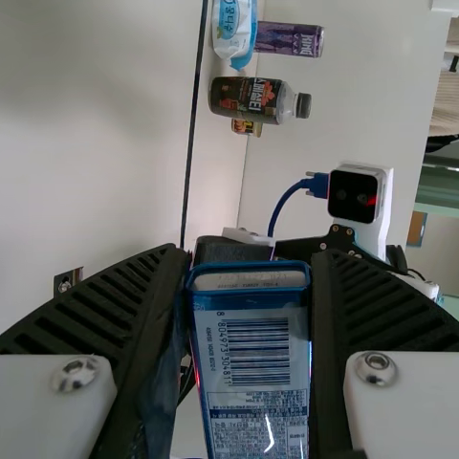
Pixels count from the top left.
Input: What does the printed barcode at (258, 341) measure across, in mm? Roughly is fine.
Output: 18 mm.
Input: I want to know how far the printed barcode at (258, 341) is from the camera.
1. 51 mm
2. 23 mm
3. 112 mm
Output: 3.
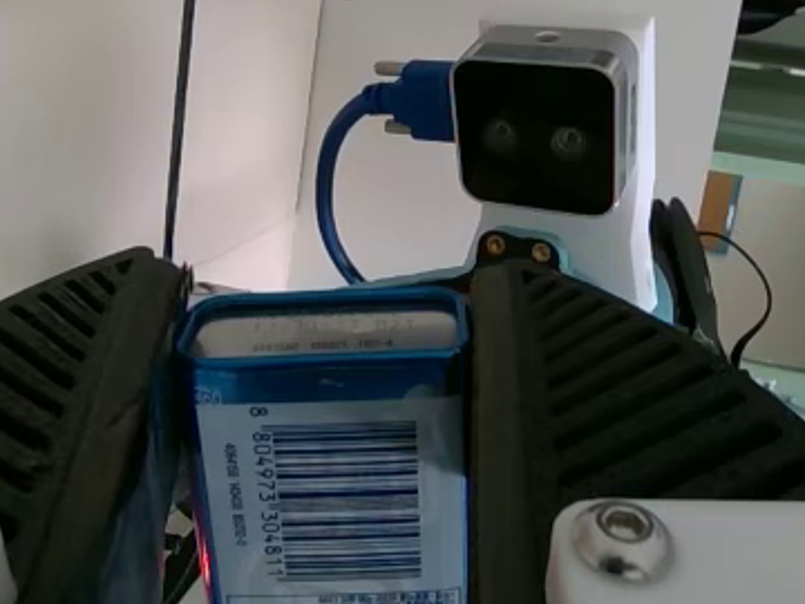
Input: I want to know how far the printed barcode at (347, 477) is from the camera.
1. 201 mm
2. 112 mm
Output: 2.
